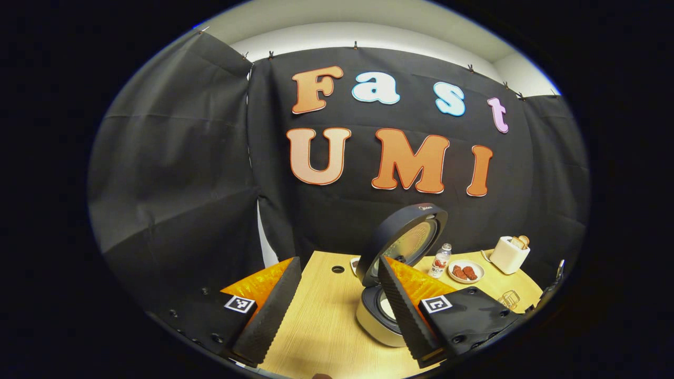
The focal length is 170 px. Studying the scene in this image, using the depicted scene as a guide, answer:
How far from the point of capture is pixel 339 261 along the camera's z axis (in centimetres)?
76.5

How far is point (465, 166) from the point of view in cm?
67.6

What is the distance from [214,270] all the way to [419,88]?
1.403 meters

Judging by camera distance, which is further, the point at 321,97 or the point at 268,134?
the point at 268,134

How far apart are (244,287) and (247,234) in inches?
34.12

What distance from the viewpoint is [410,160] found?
0.720 metres

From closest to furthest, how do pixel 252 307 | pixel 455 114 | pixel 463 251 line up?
1. pixel 252 307
2. pixel 455 114
3. pixel 463 251

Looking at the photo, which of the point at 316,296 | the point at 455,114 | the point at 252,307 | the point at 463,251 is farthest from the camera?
the point at 463,251

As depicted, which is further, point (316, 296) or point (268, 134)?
point (268, 134)

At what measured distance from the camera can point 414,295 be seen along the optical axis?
78mm

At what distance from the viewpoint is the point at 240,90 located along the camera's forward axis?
0.697 m

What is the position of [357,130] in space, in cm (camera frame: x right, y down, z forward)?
(9.8, -33.1, 73.8)

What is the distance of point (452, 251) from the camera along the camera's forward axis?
776 millimetres

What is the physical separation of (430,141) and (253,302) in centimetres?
86.2

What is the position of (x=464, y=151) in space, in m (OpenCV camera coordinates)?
(0.656, -0.236, 0.661)

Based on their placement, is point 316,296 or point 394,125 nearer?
point 316,296

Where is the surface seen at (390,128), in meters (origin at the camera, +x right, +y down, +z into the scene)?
(0.250, -0.341, 0.710)

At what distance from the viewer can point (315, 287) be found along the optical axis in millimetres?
562

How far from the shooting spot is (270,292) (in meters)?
0.082

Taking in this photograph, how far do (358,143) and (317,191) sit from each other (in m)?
0.350

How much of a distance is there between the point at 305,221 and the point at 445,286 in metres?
0.930

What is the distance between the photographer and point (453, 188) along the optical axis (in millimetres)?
714

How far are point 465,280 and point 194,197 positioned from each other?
1178mm
